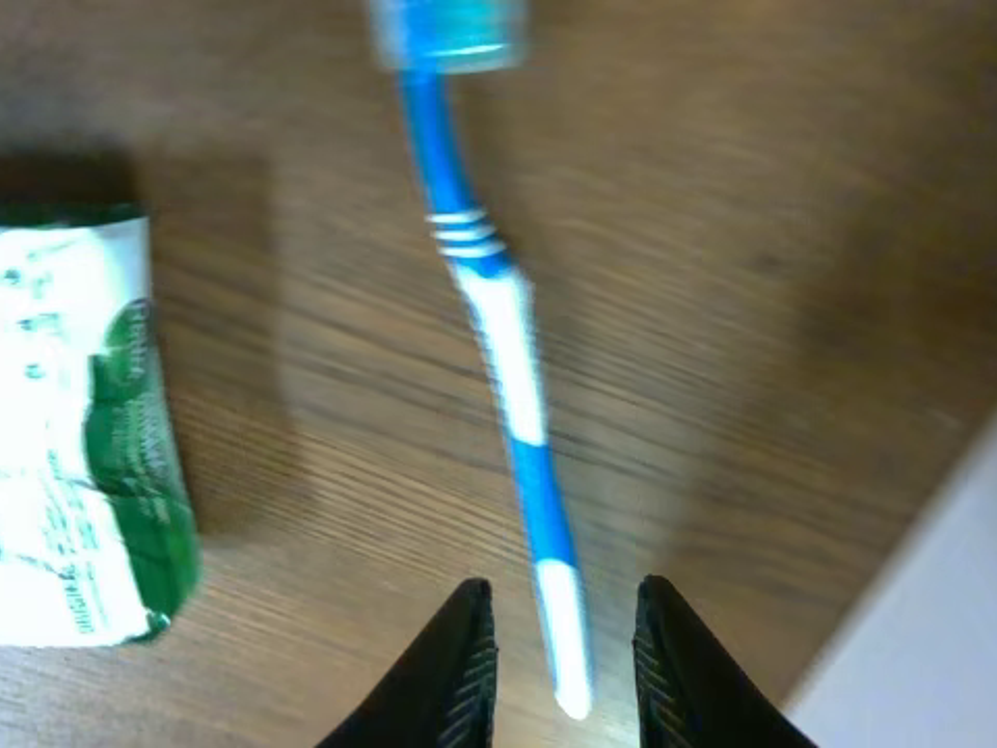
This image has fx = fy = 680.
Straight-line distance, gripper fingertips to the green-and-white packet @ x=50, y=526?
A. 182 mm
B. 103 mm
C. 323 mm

B.

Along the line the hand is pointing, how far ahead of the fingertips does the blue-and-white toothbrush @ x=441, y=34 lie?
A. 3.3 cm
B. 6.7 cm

B.

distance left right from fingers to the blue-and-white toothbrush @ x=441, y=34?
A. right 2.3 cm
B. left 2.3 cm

B.

